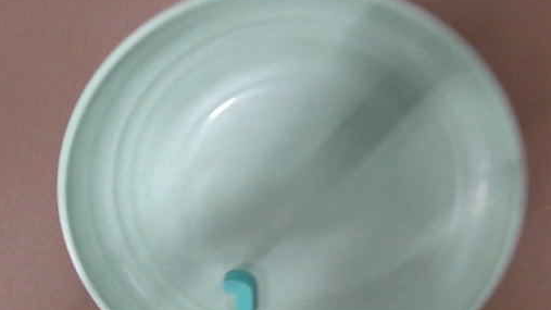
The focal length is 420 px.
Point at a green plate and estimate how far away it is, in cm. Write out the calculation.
Position in the image: (308, 82)
Endpoints: (58, 186), (526, 186)
Span in pixels = 526 - 58 = 468 px
True span ≈ 19.5 cm
Depth = focal length · true span / span in pixels = 420 · 19.5 / 468 = 17.5 cm
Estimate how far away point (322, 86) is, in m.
0.182
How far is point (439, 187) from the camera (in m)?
0.202
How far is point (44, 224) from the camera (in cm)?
19.8
